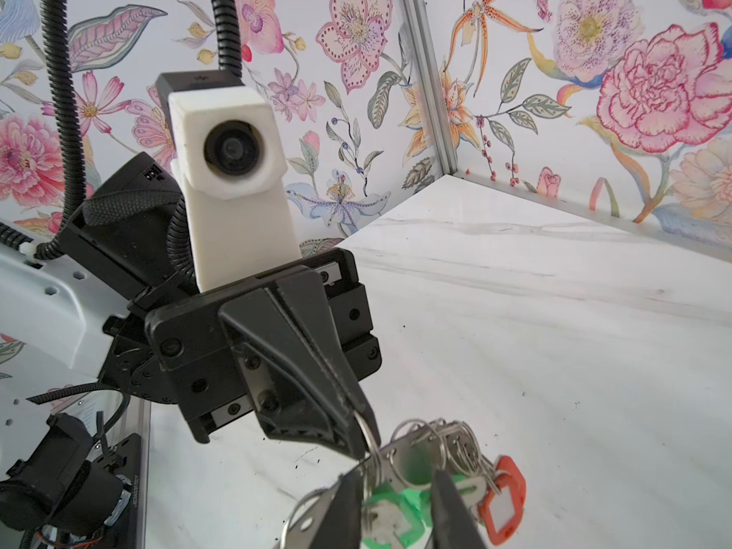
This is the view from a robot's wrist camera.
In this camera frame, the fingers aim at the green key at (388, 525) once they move down.
